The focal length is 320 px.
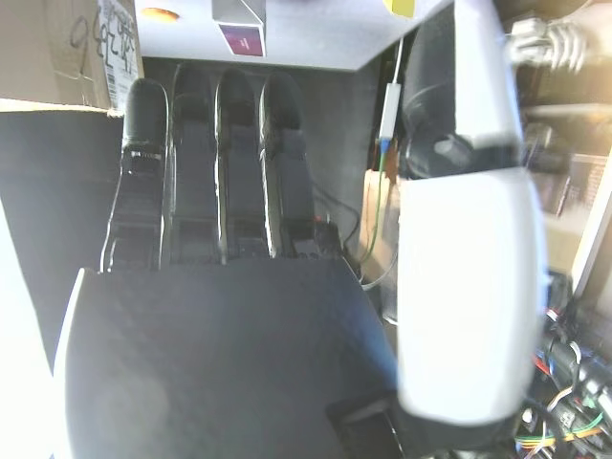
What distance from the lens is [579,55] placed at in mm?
905

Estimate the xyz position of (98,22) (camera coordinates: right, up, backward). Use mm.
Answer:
(-174, 183, -245)

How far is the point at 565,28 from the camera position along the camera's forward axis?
0.867 m

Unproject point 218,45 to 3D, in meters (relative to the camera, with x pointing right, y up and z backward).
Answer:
(-0.201, 0.423, -0.641)

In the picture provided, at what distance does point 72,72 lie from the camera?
210 mm

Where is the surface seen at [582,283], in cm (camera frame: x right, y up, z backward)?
(36.0, -4.3, -42.1)

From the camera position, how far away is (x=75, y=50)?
0.703ft

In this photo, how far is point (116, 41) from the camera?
27.6cm

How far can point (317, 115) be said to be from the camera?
910mm

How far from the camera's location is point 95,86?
0.788 ft

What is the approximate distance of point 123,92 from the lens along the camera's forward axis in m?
0.292

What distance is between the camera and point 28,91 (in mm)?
173
